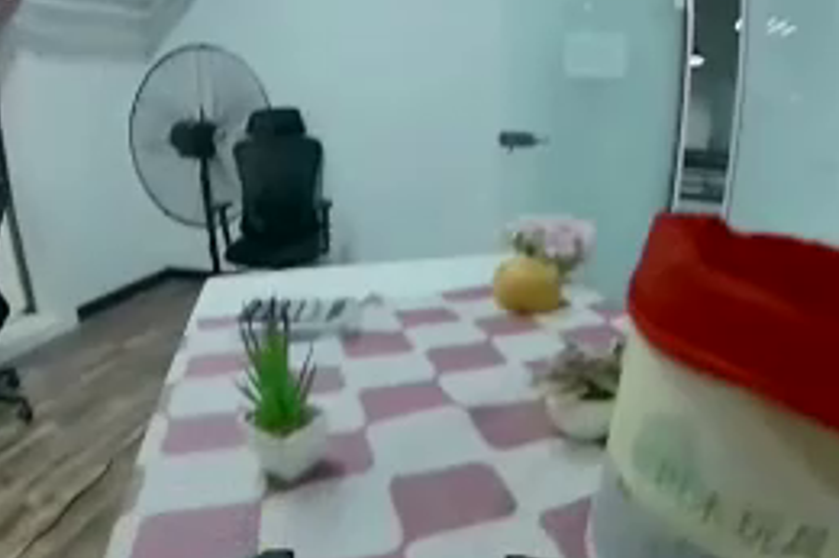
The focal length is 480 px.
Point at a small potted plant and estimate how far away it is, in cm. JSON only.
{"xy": [579, 385], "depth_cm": 35.9}
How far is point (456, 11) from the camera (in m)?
2.21
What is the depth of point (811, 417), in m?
0.13
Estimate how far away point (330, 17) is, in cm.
242.9
